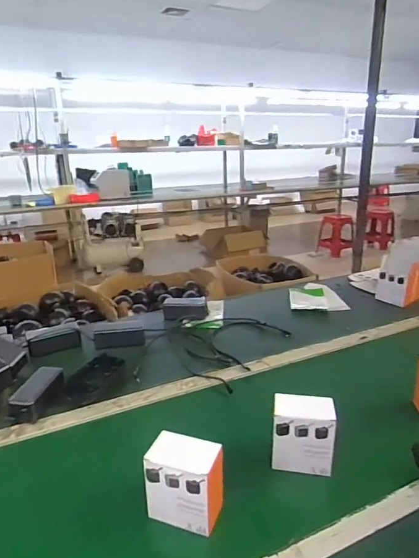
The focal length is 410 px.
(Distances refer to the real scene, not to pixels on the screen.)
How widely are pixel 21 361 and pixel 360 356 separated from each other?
2.700ft

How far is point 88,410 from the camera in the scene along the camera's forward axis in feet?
2.873

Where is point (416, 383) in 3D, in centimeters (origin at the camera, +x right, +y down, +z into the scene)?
(42.0, 21.2, 83.9)

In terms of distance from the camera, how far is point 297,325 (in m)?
1.278

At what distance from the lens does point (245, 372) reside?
99.1cm

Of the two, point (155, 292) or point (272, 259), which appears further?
point (272, 259)

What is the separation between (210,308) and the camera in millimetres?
1311

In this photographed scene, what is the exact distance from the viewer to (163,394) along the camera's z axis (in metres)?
0.908

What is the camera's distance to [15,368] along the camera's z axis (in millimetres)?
970

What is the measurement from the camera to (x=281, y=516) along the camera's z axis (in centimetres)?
84.5

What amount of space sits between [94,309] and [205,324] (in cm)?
116.1

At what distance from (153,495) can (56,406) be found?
34.9 centimetres

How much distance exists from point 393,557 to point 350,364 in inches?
19.68

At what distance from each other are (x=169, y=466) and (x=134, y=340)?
597 mm

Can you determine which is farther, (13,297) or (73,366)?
(13,297)

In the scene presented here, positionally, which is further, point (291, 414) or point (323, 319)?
point (323, 319)

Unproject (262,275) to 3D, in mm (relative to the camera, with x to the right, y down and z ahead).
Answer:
(325, -22, 2556)

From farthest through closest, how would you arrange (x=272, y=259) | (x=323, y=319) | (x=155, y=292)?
1. (x=272, y=259)
2. (x=155, y=292)
3. (x=323, y=319)

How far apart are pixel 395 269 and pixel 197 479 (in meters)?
0.975

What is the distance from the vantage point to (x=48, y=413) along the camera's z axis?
85.2 centimetres

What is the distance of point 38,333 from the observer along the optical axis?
3.571 ft

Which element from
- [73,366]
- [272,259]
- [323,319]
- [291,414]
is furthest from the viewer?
[272,259]

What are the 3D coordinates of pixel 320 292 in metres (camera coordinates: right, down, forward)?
(0.378, 0.047, 1.405)
